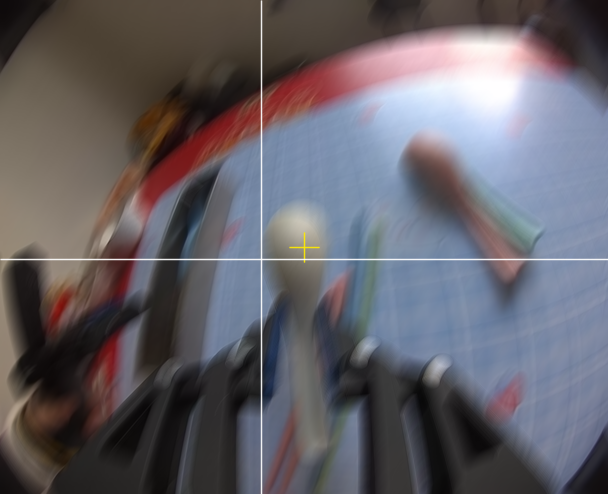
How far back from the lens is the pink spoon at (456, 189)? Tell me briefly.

Around 143 mm.

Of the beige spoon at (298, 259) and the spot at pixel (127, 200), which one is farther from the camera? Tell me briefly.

The spot at pixel (127, 200), by depth.

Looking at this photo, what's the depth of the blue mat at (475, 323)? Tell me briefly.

Somewhere near 116 mm.

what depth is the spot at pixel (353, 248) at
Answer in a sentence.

It's roughly 180 mm from the lens.

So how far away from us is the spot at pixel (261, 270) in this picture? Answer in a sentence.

The depth is 224 mm.

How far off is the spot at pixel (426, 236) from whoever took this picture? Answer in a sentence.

It's roughly 157 mm from the lens.

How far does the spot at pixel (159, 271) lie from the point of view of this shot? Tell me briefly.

265 mm.

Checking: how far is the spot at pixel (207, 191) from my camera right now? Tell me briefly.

Depth: 319 mm.

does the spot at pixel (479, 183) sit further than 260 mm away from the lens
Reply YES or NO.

NO

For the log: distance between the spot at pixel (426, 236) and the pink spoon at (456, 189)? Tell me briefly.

Around 44 mm.

